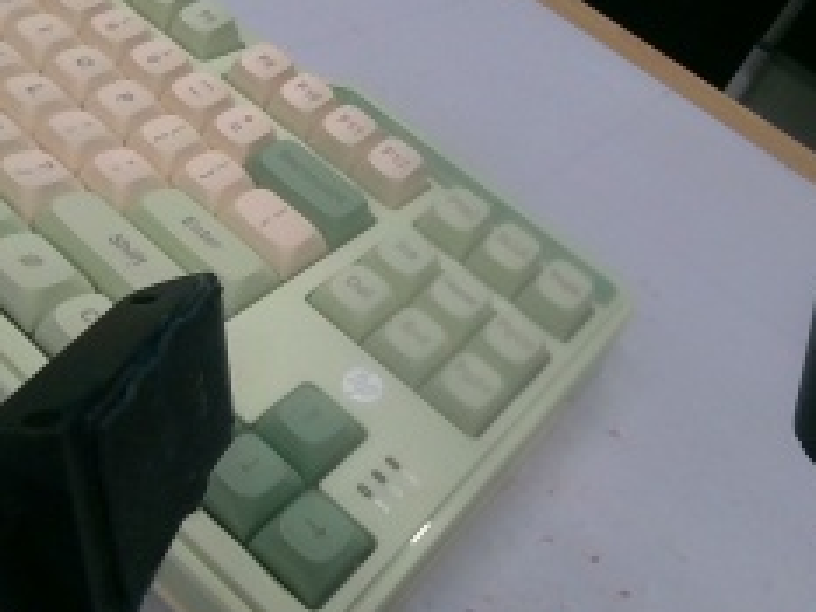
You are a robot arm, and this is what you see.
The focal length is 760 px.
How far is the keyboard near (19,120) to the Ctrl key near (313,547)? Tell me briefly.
From the keyboard near (19,120) to the Ctrl key near (313,547) it is 0.145 m.

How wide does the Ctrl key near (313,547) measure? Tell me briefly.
The physical width of the Ctrl key near (313,547) comes out to 0.017 m.

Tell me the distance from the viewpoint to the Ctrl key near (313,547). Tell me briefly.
Seen from the camera, the Ctrl key near (313,547) lies at a depth of 0.150 m.

